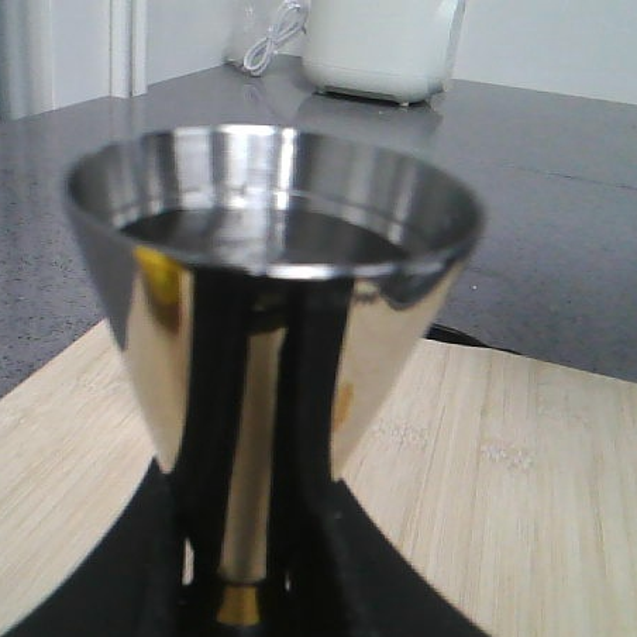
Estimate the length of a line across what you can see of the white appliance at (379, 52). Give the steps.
Real size ≈ 20.6 cm
Edge pixels: (305, 52), (454, 52)
Size in the image = 454 - 305 = 149 px
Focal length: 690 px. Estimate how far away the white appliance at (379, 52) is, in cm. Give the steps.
Distance from the camera = focal length × real size / size in the image = 690 × 20.6 / 149 = 95.4 cm
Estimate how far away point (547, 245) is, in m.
0.534
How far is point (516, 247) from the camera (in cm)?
52.5
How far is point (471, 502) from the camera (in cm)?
24.1
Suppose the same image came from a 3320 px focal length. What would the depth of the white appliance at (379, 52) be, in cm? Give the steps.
Distance from the camera = focal length × real size / size in the image = 3320 × 20.6 / 149 = 459.0 cm
